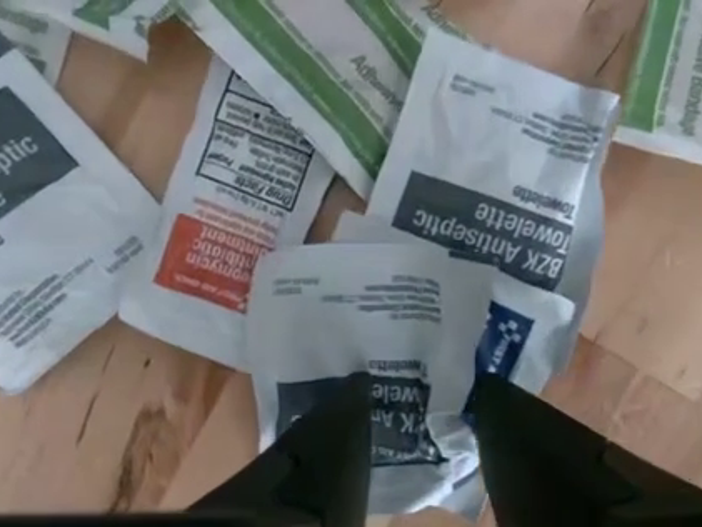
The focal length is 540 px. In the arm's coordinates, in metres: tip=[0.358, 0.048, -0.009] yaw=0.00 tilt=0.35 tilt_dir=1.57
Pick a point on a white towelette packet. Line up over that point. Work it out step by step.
White towelette packet: at (367, 314)
Going straight down, the gripper lands at: (430, 391)
Gap right in the picture ≈ -0.012 m
Gap up in the picture ≈ 0.016 m
Picture right, in the arm's axes = (cos(yaw), sin(yaw)) = (cos(0.00), sin(0.00)) = (1.000, 0.000)
Picture up, in the arm's axes = (-sin(yaw), cos(yaw)) = (0.000, 1.000)
Move = gap right × picture right + gap up × picture up = -0.012 × (1.000, 0.000) + 0.016 × (0.000, 1.000) = (-0.012, 0.016) m
New position = tip + move = (0.358, 0.048) + (-0.012, 0.016) = (0.346, 0.064) m
Distance to move = √((-0.012)² + 0.016²) = 0.02000 m
Lined up before moving (within 0.02 m)? 0.02000 ≥ 0.02, so no
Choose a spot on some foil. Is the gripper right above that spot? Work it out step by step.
Foil: at (456, 454)
Going straight down, the gripper lands at: (430, 391)
Gap right in the picture ≈ 0.004 m
Gap up in the picture ≈ -0.010 m
Picture right, in the arm's axes = (cos(yaw), sin(yaw)) = (cos(0.00), sin(0.00)) = (1.000, 0.000)
Picture up, in the arm's axes = (-sin(yaw), cos(yaw)) = (0.000, 1.000)
Move = gap right × picture right + gap up × picture up = 0.004 × (1.000, 0.000) + (-0.010) × (0.000, 1.000) = (0.004, -0.010) m
New position = tip + move = (0.358, 0.048) + (0.004, -0.010) = (0.362, 0.038) m
Distance to move = √(0.004² + (-0.010)²) = 0.011 m
Lined up (within 0.02 m)? 0.011 < 0.02, so yes
